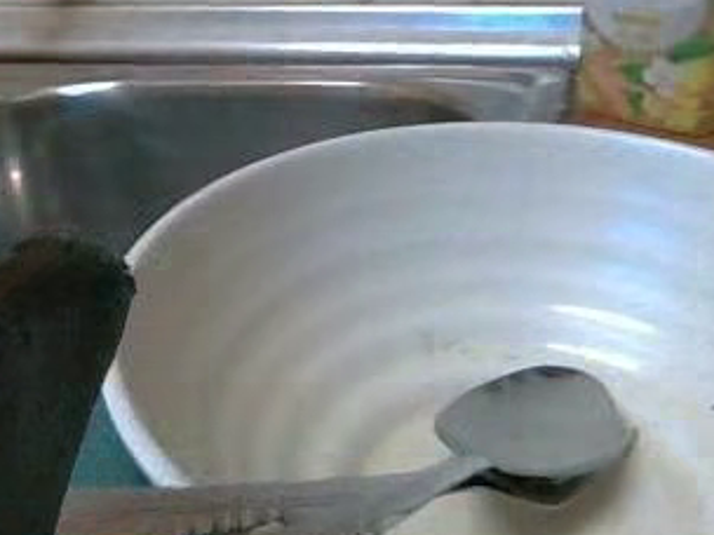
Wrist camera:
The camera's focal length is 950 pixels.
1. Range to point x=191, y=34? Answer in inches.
24.1 inches from the camera.
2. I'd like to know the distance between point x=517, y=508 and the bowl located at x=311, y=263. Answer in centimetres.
Around 7.4 centimetres, point to point.
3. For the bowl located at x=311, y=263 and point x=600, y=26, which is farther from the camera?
Point x=600, y=26 is further away.
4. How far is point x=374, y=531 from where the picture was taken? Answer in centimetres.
About 16.5 centimetres.
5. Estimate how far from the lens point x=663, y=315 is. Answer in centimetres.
23.0 centimetres, roughly.
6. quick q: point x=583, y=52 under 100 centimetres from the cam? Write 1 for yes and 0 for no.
1
